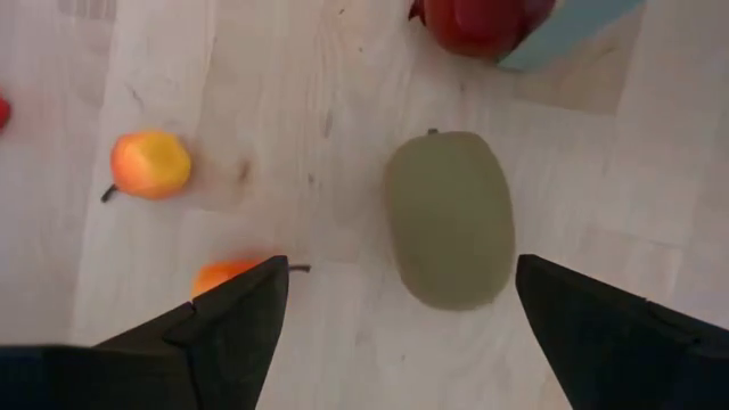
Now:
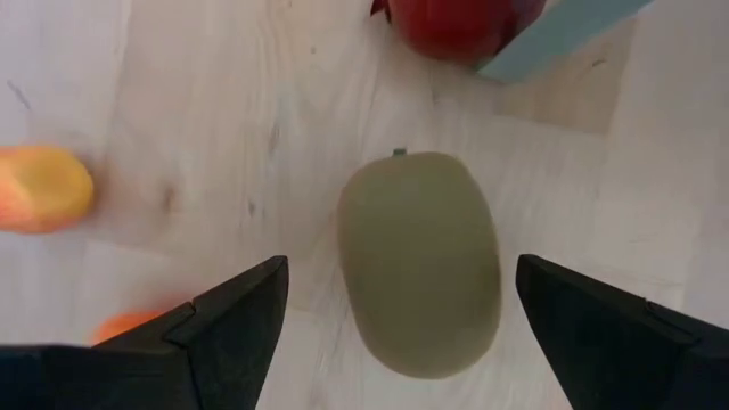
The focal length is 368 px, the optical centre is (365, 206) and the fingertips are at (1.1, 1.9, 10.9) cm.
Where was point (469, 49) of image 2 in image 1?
[490, 46]
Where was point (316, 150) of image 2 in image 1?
[362, 131]
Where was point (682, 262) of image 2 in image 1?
[683, 226]
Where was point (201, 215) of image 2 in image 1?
[270, 186]
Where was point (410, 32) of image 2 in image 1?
[442, 33]
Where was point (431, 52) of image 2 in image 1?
[458, 50]
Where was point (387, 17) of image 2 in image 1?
[423, 21]
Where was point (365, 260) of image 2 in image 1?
[404, 222]
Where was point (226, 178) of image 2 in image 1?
[290, 156]
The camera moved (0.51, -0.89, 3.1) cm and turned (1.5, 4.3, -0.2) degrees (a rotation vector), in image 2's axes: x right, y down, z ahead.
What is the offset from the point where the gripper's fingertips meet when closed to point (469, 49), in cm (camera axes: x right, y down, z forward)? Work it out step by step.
In image 1: (490, 46)
Lens distortion: small, but the shift is too small to rely on once the turn is undone
Estimated depth ≈ 11.4 cm
Right of the camera = (x − centre x) × depth ÷ focal length = (469 − 365) × 11.4 ÷ 368 = 3.2 cm
Down from the camera = (y − centre y) × depth ÷ focal length = (49 − 206) × 11.4 ÷ 368 = -4.9 cm
From the fingertips = (right, down, depth) − fingertips = (3.2, -4.9, 11.4) − (1.1, 1.9, 10.9) = (2.1, -6.8, 0.5) cm
Between the fingers? no
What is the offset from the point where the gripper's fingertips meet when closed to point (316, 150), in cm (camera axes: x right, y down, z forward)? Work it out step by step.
In image 1: (362, 131)
Lens distortion: small
Corrected for the turn = (362, 131) rotated by (-1.5, -4.3, 0.2) degrees = (335, 141)
Shift in x = 335 − 316 = 19 px
Pixels from centre = 335 − 365 = -30 px
Depth = (focal length × move right − pixels from centre × move ahead) ÷ shift = (368 × 0.51 − (-30) × 3.1) ÷ 19 = (187.68 − (-93)) ÷ 19 = 280.68 ÷ 19 = 14.8 cm
Right of the camera = (x − centre x) × depth ÷ focal length = (316 − 365) × 14.8 ÷ 368 = -2.0 cm
Down from the camera = (y − centre y) × depth ÷ focal length = (150 − 206) × 14.8 ÷ 368 = -2.3 cm
From the fingertips = (right, down, depth) − fingertips = (-2.0, -2.3, 14.8) − (1.1, 1.9, 10.9) = (-3.1, -4.2, 3.9) cm
Between the fingers? no
